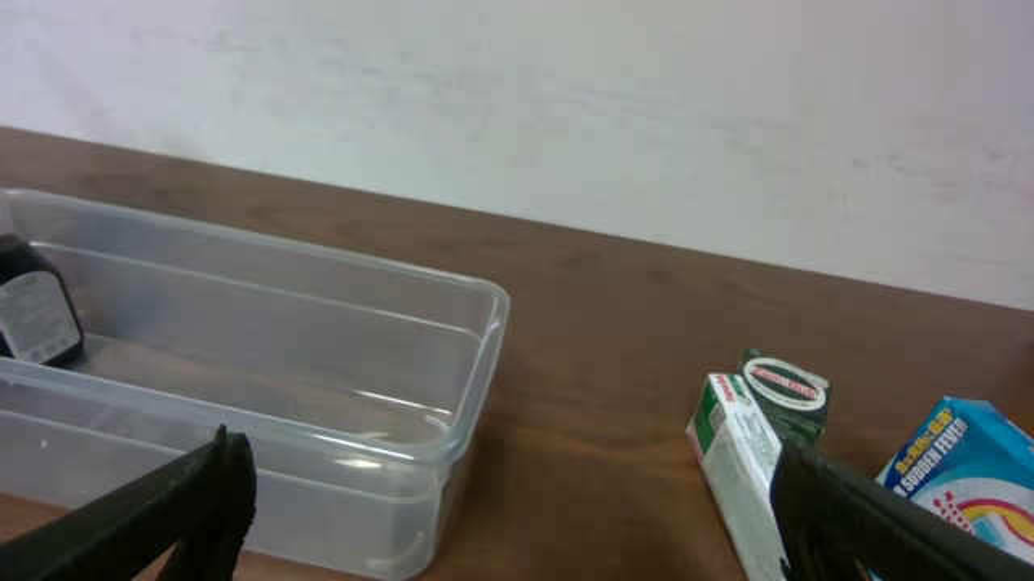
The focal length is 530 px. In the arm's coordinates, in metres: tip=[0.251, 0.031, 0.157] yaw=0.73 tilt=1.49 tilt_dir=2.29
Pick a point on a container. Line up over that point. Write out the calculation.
Container: pixel (307, 344)
Spot straight below the gripper: below the picture
Error right in the picture ≈ -0.121 m
Error up in the picture ≈ 0.207 m
Picture right, in the arm's axes = (cos(yaw), sin(yaw)) = (cos(0.73), sin(0.73)) = (0.745, 0.667)
Picture up, in the arm's axes = (-sin(yaw), cos(yaw)) = (-0.667, 0.745)
Move = error right · picture right + error up · picture up = -0.121 · (0.745, 0.667) + 0.207 · (-0.667, 0.745) = (-0.228, 0.074) m
New position = tip + move = (0.251, 0.031) + (-0.228, 0.074) = (0.023, 0.105) m
Distance to move = √((-0.228)² + 0.074²) = 0.240 m
Already lined up (within 0.02 m)? 0.240 ≥ 0.02, so no
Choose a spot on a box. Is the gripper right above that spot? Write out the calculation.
Box: pixel (960, 470)
Spot straight below the gripper: below the picture
Error right in the picture ≈ 0.216 m
Error up in the picture ≈ 0.105 m
Picture right, in the arm's axes = (cos(yaw), sin(yaw)) = (cos(0.73), sin(0.73)) = (0.745, 0.667)
Picture up, in the arm's axes = (-sin(yaw), cos(yaw)) = (-0.667, 0.745)
Move = error right · picture right + error up · picture up = 0.216 · (0.745, 0.667) + 0.105 · (-0.667, 0.745) = (0.091, 0.222) m
New position = tip + move = (0.251, 0.031) + (0.091, 0.222) = (0.342, 0.253) m
Distance to move = √(0.091² + 0.222²) = 0.240 m
Lined up (within 0.02 m)? 0.240 ≥ 0.02, so no
